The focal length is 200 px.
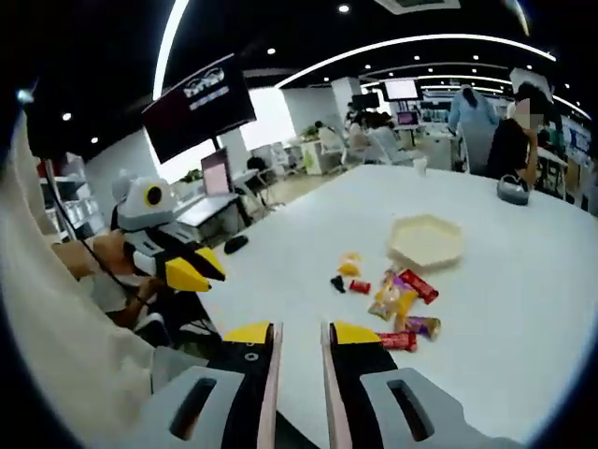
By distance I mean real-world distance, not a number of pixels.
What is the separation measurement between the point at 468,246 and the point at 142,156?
490.7cm

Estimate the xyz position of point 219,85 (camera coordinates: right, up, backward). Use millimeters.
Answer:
(-361, 632, -623)

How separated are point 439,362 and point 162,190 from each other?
0.46 metres

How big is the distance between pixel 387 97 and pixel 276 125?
3522 mm

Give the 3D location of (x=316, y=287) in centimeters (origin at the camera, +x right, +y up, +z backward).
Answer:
(3.0, -12.4, -43.1)

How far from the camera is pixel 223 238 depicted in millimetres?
2657

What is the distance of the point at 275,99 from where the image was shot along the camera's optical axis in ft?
15.32

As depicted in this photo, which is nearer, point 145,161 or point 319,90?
point 145,161

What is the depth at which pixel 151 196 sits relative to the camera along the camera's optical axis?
0.19 metres

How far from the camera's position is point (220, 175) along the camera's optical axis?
2.957 ft

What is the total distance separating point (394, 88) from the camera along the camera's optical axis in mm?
2025

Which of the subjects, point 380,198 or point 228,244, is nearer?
point 228,244

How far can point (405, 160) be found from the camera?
179.8cm

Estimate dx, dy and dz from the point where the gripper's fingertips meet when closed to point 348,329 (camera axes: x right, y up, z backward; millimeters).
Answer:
(13, 4, 35)

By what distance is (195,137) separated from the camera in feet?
2.51

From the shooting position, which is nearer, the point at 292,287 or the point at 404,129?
the point at 292,287

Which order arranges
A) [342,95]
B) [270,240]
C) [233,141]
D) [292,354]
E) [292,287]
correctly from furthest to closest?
[342,95]
[233,141]
[270,240]
[292,287]
[292,354]

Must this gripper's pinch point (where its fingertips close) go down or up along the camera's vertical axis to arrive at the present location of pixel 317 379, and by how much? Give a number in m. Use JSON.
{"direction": "down", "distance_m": 0.176}

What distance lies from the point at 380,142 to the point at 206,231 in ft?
8.98

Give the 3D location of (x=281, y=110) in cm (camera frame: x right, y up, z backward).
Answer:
(-60.2, 346.3, -487.9)

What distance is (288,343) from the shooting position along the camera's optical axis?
1.052 feet

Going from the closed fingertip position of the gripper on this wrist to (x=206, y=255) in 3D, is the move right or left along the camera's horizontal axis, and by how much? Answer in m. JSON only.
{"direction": "left", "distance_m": 0.114}

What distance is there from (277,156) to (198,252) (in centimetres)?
466.0

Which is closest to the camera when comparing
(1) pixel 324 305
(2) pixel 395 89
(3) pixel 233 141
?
(1) pixel 324 305

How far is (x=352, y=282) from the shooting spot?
393mm

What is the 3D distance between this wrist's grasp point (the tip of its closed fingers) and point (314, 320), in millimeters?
255

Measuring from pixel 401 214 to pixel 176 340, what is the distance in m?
1.14
